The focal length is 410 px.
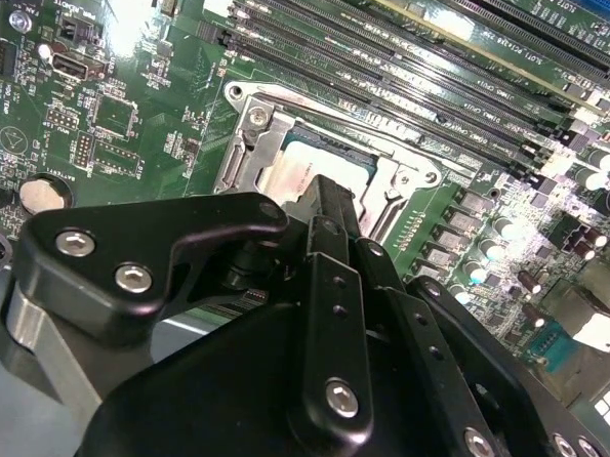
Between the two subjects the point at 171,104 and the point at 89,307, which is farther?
the point at 171,104

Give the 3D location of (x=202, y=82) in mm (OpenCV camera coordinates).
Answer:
(-43, -62, 170)

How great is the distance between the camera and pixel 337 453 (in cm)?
5.9

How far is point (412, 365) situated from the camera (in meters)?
0.081

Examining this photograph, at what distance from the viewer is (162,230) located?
0.084 meters

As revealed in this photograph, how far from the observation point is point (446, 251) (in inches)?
7.95

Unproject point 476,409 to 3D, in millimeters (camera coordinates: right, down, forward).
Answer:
(31, 33, 74)

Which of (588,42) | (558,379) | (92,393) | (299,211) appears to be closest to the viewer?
(92,393)

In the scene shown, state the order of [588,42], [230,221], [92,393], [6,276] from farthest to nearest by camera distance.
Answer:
[6,276]
[588,42]
[230,221]
[92,393]

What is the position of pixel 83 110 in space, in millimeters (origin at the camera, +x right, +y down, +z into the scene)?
(-97, -52, 174)

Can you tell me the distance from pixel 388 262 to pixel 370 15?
101mm

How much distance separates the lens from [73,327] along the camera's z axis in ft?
0.221

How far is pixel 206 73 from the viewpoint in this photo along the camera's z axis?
0.169 m

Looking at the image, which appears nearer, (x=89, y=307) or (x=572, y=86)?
(x=89, y=307)

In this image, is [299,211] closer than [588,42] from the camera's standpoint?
Yes

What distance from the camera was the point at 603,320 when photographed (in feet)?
0.620

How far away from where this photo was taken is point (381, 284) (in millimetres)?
108

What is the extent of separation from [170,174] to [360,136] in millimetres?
89

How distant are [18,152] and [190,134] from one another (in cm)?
8.1

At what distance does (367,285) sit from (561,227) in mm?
141

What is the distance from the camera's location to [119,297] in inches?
2.56

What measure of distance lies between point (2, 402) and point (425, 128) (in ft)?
0.653

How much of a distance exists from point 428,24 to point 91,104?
0.476 ft
